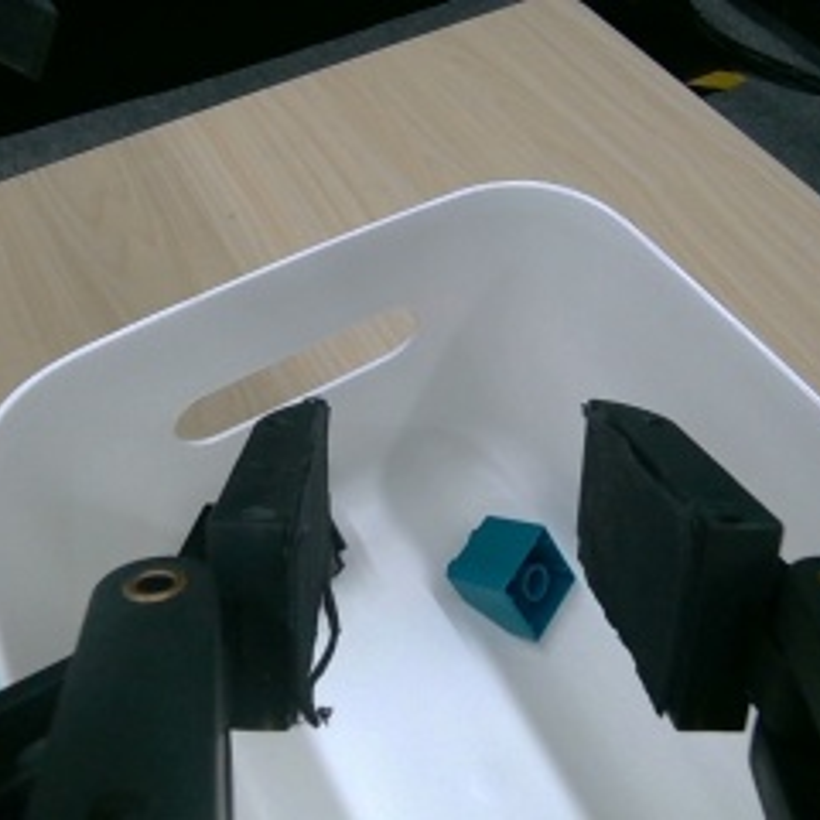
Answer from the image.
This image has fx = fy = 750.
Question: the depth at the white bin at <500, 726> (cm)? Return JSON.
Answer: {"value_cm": 26.9}

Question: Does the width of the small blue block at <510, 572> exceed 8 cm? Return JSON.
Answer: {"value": false}

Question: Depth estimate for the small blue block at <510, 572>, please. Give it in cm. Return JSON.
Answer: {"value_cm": 26.8}

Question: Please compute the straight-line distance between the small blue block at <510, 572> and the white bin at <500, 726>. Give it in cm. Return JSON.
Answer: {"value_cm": 5.6}

